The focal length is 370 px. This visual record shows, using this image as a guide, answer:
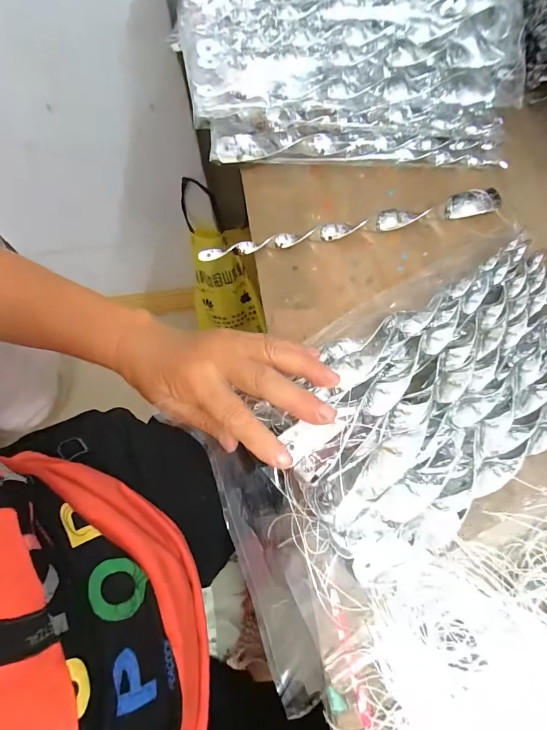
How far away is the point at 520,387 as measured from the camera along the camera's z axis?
27.8 centimetres

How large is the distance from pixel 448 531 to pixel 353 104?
35.5 centimetres

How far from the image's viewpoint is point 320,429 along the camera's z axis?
0.839 ft

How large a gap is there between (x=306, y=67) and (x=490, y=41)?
0.175 metres

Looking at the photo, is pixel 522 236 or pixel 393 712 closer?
pixel 393 712

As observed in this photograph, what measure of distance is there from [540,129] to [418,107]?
0.186m

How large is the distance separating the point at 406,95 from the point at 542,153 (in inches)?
7.81

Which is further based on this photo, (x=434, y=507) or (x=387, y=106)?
(x=387, y=106)

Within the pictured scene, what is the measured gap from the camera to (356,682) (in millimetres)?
232

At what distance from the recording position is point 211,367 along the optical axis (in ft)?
0.782

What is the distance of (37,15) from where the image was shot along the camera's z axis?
55.8cm

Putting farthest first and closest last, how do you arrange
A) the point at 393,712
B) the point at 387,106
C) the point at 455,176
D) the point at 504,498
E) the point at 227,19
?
the point at 455,176
the point at 387,106
the point at 227,19
the point at 504,498
the point at 393,712

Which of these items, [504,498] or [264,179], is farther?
[264,179]

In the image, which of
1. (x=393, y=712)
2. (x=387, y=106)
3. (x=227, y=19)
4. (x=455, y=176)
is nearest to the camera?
(x=393, y=712)

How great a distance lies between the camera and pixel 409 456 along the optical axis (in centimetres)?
24.6

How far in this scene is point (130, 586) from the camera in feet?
0.890

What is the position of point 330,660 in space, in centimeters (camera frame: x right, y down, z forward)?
(3.6, 18.6, 23.3)

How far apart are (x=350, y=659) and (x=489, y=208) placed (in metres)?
0.397

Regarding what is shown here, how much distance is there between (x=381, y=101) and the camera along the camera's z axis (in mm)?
332

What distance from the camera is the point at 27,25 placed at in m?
0.578

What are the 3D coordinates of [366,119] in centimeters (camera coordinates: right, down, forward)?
(8.7, -22.9, 34.6)

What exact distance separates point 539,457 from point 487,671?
147 mm

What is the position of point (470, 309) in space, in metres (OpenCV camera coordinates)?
(0.159, -0.045, 0.300)
